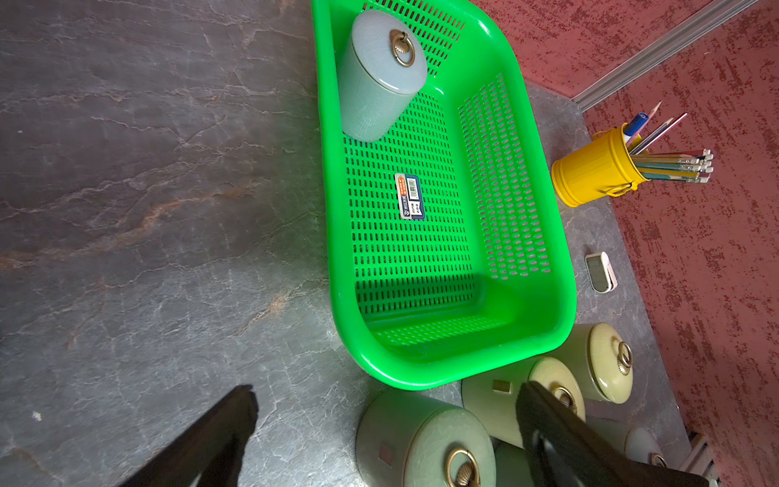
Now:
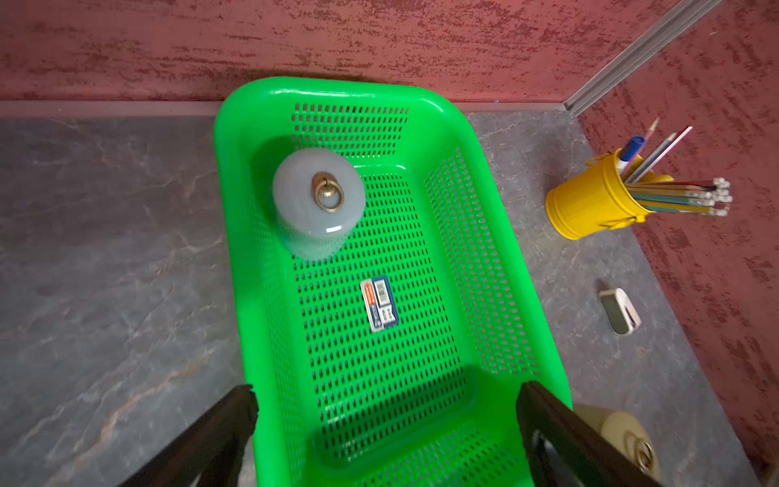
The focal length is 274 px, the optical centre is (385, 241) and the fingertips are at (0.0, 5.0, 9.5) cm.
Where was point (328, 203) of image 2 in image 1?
[402, 57]
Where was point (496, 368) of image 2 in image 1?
[506, 274]
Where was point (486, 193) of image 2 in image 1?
[522, 113]
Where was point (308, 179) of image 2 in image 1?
[386, 30]
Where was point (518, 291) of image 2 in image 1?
[542, 206]
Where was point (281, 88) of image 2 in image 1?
out of view
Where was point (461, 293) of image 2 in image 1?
[480, 209]
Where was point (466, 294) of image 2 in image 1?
[486, 210]
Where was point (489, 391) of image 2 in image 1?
[497, 295]
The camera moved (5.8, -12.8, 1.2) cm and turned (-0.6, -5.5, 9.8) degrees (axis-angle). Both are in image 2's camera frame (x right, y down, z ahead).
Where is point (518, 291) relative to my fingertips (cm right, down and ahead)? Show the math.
Same point in image 1: (542, 206)
Lens distortion: small
Without the rotation = (542, 206) rotated by (0.6, 5.5, -9.8) degrees = (570, 171)
Parallax in y = 171 - 291 = -120 px
Pixels from centre = 171 - 241 = -70 px
Depth = (focal length * move down - pixels from centre * move ahead) / parallax = (274 * (-12.8) - (-70) * 1.2) / (-120) = (-3507.2 - (-84)) / (-120) = -3423.2 / (-120) = 28.5 cm
Right of the camera: about 13.9 cm
Down from the camera: about 4.9 cm
Offset = (right, down, depth) - fingertips = (13.9, 4.9, 28.5) - (0.0, 5.0, 9.5) = (13.9, -0.1, 19.0) cm
Between the fingers? no
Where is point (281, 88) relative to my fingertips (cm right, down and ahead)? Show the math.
Same point in image 1: out of view, so can't triangulate
Depth by eye: about 25.1 cm
Right of the camera: about -9.6 cm
Down from the camera: about -13.2 cm
Offset = (right, down, depth) - fingertips = (-9.6, -13.2, 25.1) - (0.0, 5.0, 9.5) = (-9.6, -18.2, 15.6) cm
Between the fingers? no
